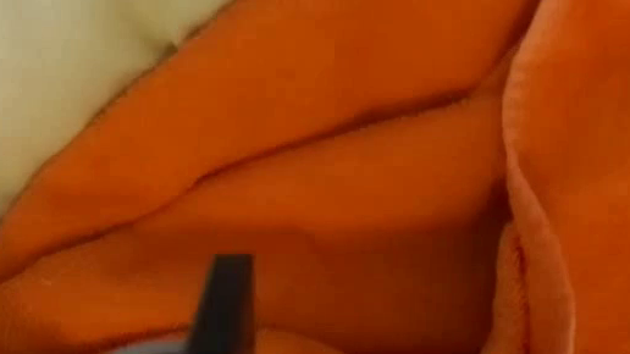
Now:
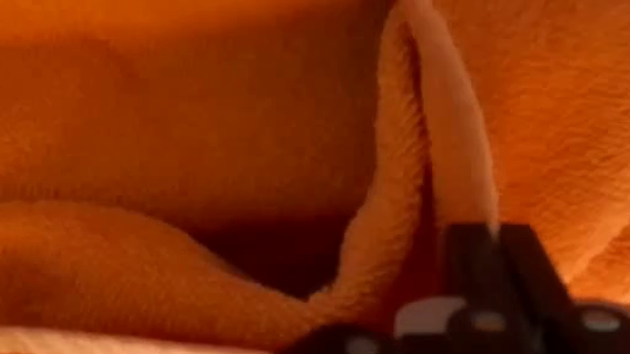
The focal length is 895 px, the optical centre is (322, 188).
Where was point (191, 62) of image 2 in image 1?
[365, 246]
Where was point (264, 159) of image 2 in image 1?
[412, 313]
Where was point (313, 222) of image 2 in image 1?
out of view
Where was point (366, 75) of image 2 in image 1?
[483, 260]
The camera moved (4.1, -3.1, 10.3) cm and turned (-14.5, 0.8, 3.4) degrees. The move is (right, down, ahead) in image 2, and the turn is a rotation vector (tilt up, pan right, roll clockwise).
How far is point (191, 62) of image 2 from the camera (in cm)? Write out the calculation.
In image 1: (365, 246)
Lens distortion: small
With the camera's turn undone = (365, 246) rotated by (14.5, -0.8, -3.4) degrees = (350, 15)
Parallax in x = 350 − 191 = 159 px
Pixels from centre = 350 − 322 = 28 px
Depth = (focal length × move right − pixels from centre × move ahead) ÷ parallax = (895 × 4.1 − 28 × 10.3) ÷ 159 = (3669.5 − 288.4) ÷ 159 = 3381.1 ÷ 159 = 21.3 cm
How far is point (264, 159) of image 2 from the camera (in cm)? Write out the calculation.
In image 1: (412, 313)
Lens distortion: small
With the camera's turn undone = (412, 313) rotated by (14.5, -0.8, -3.4) degrees = (400, 80)
Parallax in x = 400 − 264 = 136 px
Pixels from centre = 400 − 322 = 78 px
Depth = (focal length × move right − pixels from centre × move ahead) ÷ parallax = (895 × 4.1 − 78 × 10.3) ÷ 136 = (3669.5 − 803.4) ÷ 136 = 2866.1 ÷ 136 = 21.1 cm
